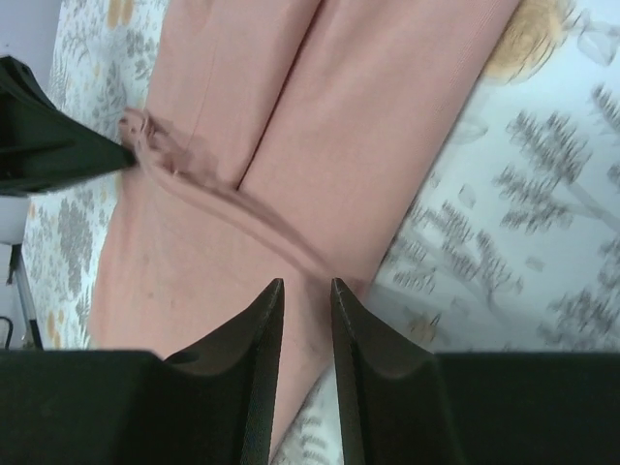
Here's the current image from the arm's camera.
If I wanted my jaws lined up with the pink cloth at (287, 139), how far would I slide sideways? Answer in cm. Tell me briefly. Best guess: 1.0 cm left.
How far must I push the gripper forward so the fingertips line up with the pink cloth at (287, 139)? Answer in cm. Tell me briefly. Approximately 6.7 cm.
